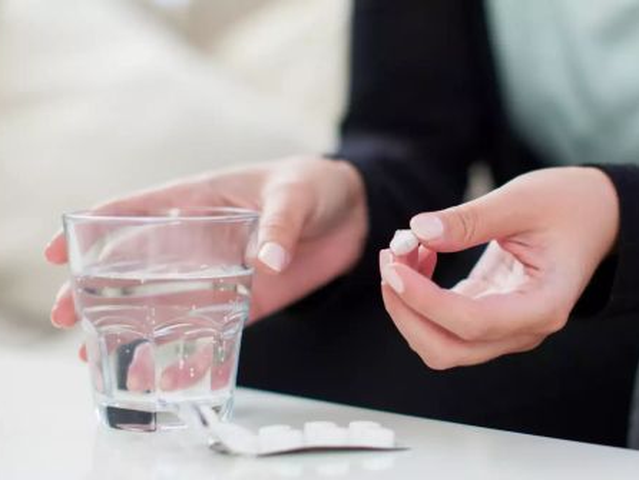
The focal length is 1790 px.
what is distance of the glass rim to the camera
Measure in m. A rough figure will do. 0.83
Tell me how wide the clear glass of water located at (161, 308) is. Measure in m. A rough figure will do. 0.09
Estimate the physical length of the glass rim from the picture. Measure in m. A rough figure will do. 0.09
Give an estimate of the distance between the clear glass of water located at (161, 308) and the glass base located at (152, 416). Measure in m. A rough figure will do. 0.05
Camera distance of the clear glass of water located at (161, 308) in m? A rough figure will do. 0.75
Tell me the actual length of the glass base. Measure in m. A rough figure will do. 0.06
